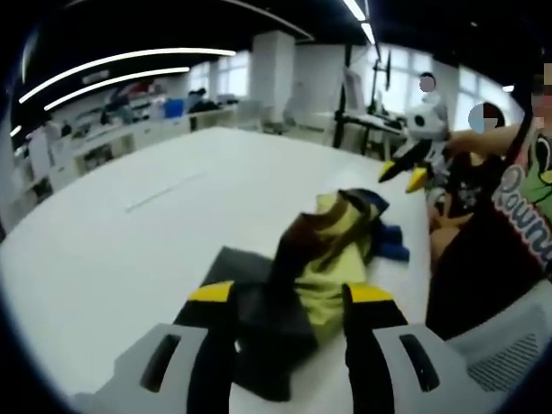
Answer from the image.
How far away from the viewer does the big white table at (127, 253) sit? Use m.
Looks like 0.245 metres.
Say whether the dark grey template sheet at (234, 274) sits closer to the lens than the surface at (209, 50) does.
Yes
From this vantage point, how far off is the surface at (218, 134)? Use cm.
The surface at (218, 134) sits about 92.9 centimetres away.
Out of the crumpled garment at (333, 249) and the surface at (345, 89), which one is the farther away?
The surface at (345, 89) is deeper.
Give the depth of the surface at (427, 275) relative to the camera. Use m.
Around 0.216 metres.
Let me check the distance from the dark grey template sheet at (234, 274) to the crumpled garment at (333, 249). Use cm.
11.0 centimetres or so.
